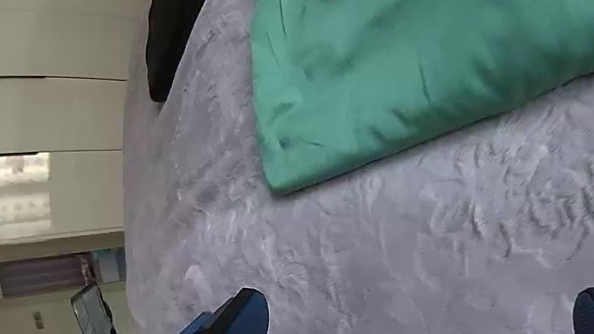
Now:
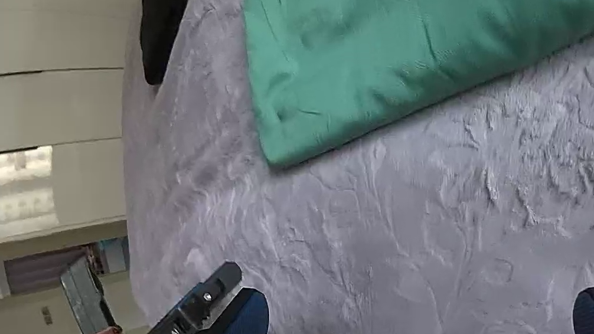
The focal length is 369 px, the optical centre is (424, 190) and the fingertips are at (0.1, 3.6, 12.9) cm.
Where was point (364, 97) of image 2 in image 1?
[362, 132]
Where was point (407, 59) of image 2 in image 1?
[403, 98]
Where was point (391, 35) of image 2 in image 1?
[389, 73]
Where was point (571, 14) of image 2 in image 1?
[554, 62]
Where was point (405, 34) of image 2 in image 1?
[402, 74]
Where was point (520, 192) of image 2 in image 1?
[504, 225]
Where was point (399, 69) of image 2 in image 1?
[396, 108]
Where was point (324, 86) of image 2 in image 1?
[326, 119]
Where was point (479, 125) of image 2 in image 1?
[468, 162]
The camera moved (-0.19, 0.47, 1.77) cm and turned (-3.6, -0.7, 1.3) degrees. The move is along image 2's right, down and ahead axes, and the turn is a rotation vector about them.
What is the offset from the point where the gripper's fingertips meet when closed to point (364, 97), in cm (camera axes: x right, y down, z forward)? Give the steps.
Same point in image 1: (362, 132)
Lens distortion: too large to triangulate
Depth ≈ 22.2 cm
Right of the camera ≈ -3.8 cm
Down from the camera ≈ -5.8 cm
Offset = (right, down, depth) - fingertips = (-3.8, -5.8, 22.2) - (0.1, 3.6, 12.9) = (-3.9, -9.4, 9.3) cm
Between the fingers? no
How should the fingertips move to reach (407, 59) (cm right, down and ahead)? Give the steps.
Same point in image 1: (403, 98)
Lens distortion: too large to triangulate
Depth ≈ 19.9 cm
Right of the camera ≈ -1.0 cm
Down from the camera ≈ -7.4 cm
Offset = (right, down, depth) - fingertips = (-1.0, -7.4, 19.9) - (0.1, 3.6, 12.9) = (-1.1, -11.0, 7.0) cm
Between the fingers? no
